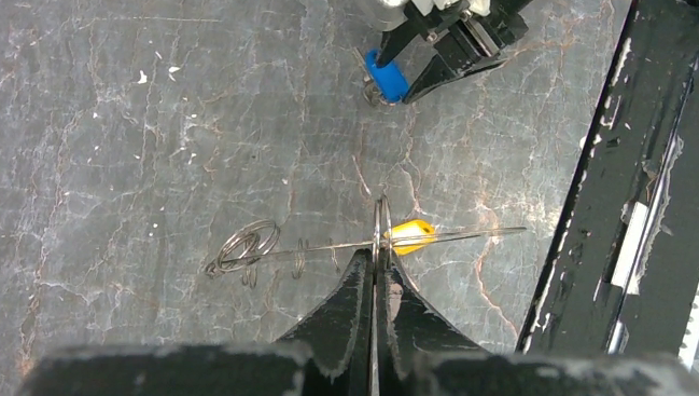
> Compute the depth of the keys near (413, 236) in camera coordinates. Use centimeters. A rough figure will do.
34
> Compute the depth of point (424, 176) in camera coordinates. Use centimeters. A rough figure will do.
36
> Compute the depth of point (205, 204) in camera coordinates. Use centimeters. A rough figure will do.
36
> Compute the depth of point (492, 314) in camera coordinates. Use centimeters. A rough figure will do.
35
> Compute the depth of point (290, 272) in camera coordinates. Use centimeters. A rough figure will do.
36
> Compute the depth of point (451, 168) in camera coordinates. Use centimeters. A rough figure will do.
36
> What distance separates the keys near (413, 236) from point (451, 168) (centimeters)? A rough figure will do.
6
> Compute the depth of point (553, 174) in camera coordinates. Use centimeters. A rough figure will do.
36
